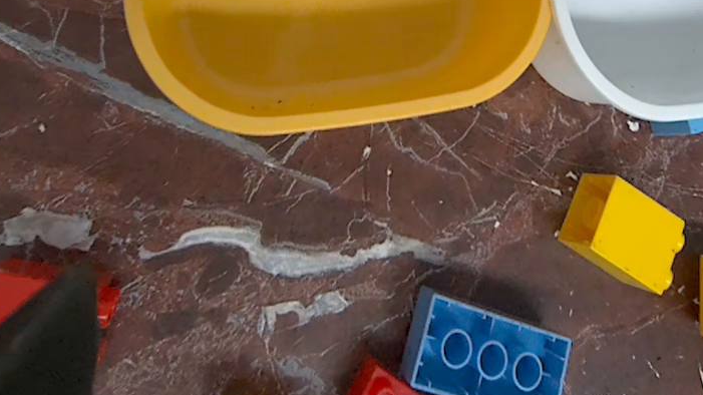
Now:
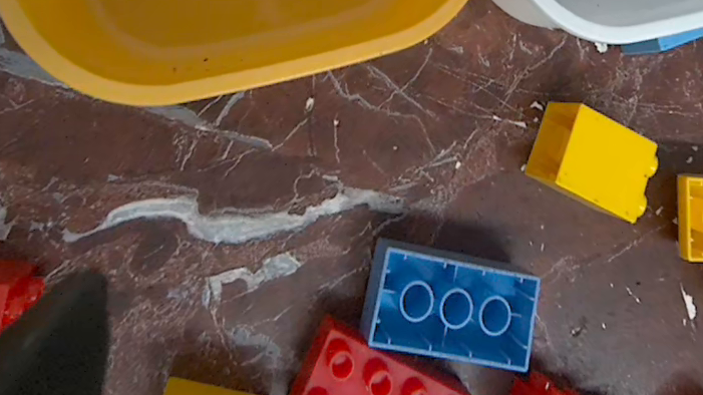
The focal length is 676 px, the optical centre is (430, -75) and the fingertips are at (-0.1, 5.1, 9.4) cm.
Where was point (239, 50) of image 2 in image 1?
[309, 95]
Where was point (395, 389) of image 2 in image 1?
out of view
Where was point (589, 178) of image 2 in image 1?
[621, 247]
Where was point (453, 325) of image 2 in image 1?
[488, 376]
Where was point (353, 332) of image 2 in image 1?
[395, 373]
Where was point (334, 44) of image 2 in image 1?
[394, 98]
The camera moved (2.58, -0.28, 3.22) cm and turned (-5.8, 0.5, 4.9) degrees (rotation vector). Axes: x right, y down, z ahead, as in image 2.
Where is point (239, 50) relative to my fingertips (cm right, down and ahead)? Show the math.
Same point in image 1: (309, 95)
Lens distortion: small
With the camera's turn undone = (309, 95) rotated by (5.8, -0.5, -4.9) degrees = (317, 34)
Disparity in x = 317 - 239 = 78 px
Pixels from centre = 317 - 430 = -113 px
Depth = (focal length · move right - pixels from centre · move ahead) / disparity = (676 · 2.58 - (-113) · 3.22) / 78 = (1744.08 - (-363.86)) / 78 = 2107.94 / 78 = 27.0 cm
Right of the camera ≈ -7.6 cm
Down from the camera ≈ 4.6 cm
Offset = (right, down, depth) - fingertips = (-7.6, 4.6, 27.0) - (-0.1, 5.1, 9.4) = (-7.5, -0.5, 17.6) cm
Between the fingers? no
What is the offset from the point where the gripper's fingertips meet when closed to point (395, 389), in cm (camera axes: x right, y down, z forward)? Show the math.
Same point in image 1: out of view, so can't triangulate
Depth by eye ≈ 24.9 cm
Right of the camera ≈ -1.3 cm
Down from the camera ≈ 16.0 cm
Offset = (right, down, depth) - fingertips = (-1.3, 16.0, 24.9) - (-0.1, 5.1, 9.4) = (-1.2, 10.9, 15.5) cm
Between the fingers? no
